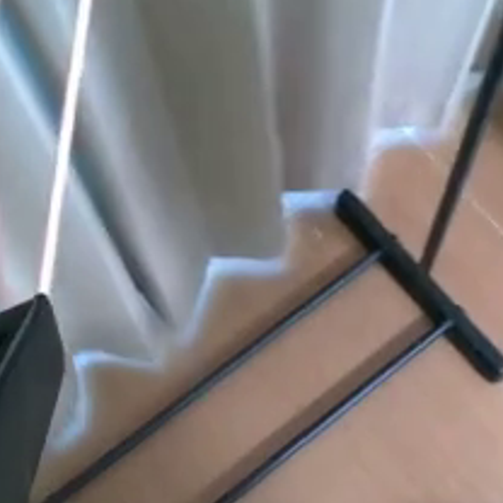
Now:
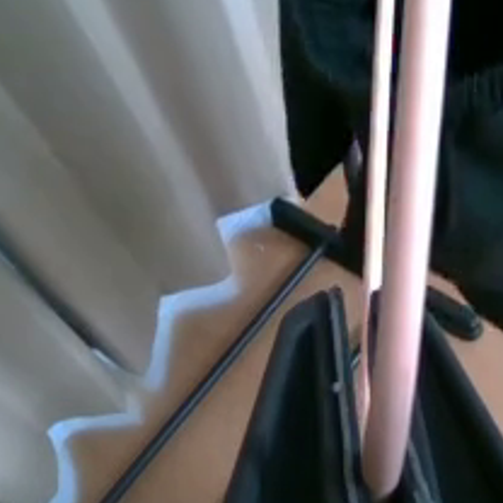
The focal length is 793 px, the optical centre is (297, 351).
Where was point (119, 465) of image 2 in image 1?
[141, 412]
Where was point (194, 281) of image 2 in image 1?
[248, 251]
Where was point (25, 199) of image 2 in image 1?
[144, 178]
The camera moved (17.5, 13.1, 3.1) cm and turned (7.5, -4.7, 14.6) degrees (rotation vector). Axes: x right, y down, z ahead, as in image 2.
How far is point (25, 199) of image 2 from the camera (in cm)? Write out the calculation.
Match in image 1: (144, 178)
Lens distortion: small
Without the rotation = (144, 178) rotated by (-7.5, 4.7, -14.6) degrees = (188, 319)
Shift in x = 188 - 25 = 163 px
Pixels from centre = 188 - 297 = -109 px
Depth = (focal length · move right - pixels from centre · move ahead) / shift = (793 · 17.5 - (-109) · 3.1) / 163 = (13877.5 - (-337.9)) / 163 = 14215.4 / 163 = 87.2 cm
